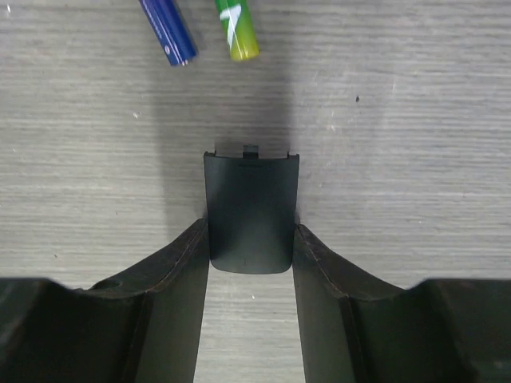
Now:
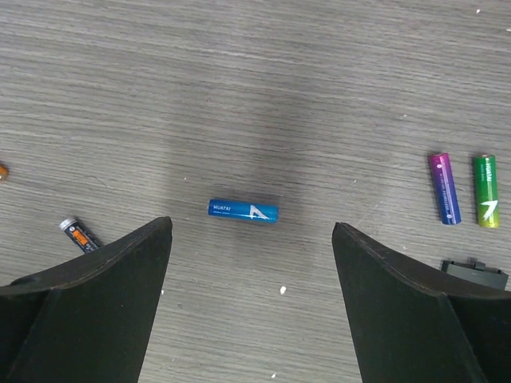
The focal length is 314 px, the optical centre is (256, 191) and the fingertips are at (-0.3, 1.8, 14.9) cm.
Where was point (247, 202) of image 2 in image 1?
out of view
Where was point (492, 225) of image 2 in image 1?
[244, 55]
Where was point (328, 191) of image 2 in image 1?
out of view
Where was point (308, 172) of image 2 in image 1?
out of view
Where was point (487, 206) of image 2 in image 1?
[226, 20]
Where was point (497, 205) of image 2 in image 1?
[245, 16]
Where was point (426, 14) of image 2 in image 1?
out of view
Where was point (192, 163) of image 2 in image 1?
out of view
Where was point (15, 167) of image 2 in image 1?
out of view
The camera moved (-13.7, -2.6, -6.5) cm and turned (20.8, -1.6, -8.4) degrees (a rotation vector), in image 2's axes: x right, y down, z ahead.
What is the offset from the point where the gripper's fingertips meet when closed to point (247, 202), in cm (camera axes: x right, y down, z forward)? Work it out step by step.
In image 1: out of view, so can't triangulate
Depth ≈ 19.8 cm
Right of the camera = (x - centre x) * depth / focal length = (247 - 256) * 19.8 / 314 = -0.6 cm
Down from the camera = (y - centre y) * depth / focal length = (202 - 191) * 19.8 / 314 = 0.7 cm
From the fingertips = (right, down, depth) - fingertips = (-0.6, 0.7, 19.8) - (-0.3, 1.8, 14.9) = (-0.3, -1.1, 4.9) cm
Between the fingers? no
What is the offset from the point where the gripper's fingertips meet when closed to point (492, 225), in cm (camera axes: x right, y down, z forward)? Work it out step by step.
In image 1: (244, 55)
Lens distortion: small
With the camera's turn undone = (244, 55) rotated by (-20.8, 1.6, 8.4) degrees = (264, 177)
Disparity in x = 264 - 492 = -228 px
Pixels from centre = 264 - 256 = 8 px
Depth = (focal length * move right - pixels from centre * move ahead) / disparity = (314 * (-13.7) - 8 * (-6.5)) / (-228) = (-4301.8 - (-52)) / (-228) = -4249.8 / (-228) = 18.6 cm
Right of the camera ≈ 14.2 cm
Down from the camera ≈ 2.1 cm
From the fingertips = (right, down, depth) - fingertips = (14.2, 2.1, 18.6) - (-0.3, 1.8, 14.9) = (14.5, 0.3, 3.7) cm
Between the fingers? no
